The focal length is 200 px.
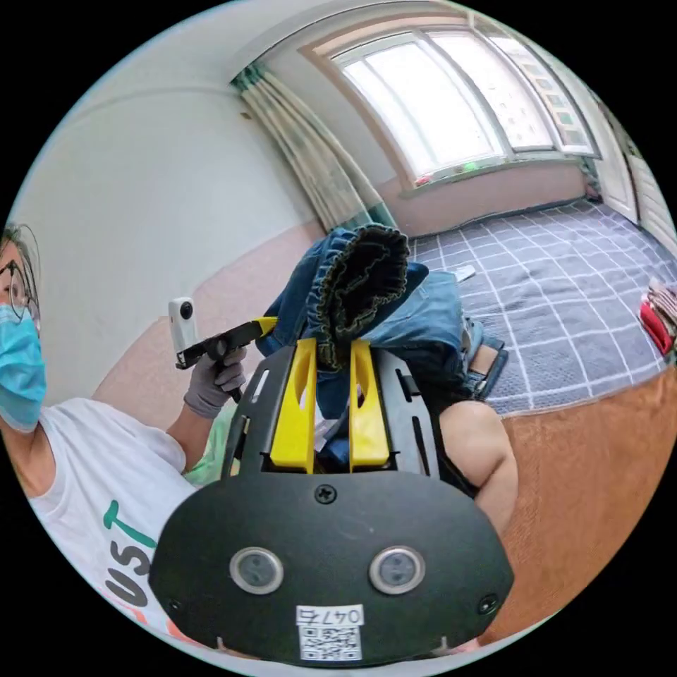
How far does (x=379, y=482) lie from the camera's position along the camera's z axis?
0.153ft

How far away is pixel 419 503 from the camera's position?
0.041 metres

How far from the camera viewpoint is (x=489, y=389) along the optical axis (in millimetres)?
371

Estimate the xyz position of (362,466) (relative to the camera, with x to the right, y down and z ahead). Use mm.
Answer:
(8, 43, 60)

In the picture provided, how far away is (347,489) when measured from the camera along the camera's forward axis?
45 millimetres

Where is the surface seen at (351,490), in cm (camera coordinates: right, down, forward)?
(0.3, 4.1, 4.5)

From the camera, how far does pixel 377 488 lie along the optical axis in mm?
45

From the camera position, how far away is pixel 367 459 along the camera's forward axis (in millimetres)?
59

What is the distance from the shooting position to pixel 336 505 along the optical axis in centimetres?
4.1

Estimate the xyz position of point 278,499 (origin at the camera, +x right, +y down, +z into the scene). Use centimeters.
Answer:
(-1.7, 4.3, 4.2)

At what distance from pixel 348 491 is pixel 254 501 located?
26 mm

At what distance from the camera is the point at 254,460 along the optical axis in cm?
5.6

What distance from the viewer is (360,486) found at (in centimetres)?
4.6
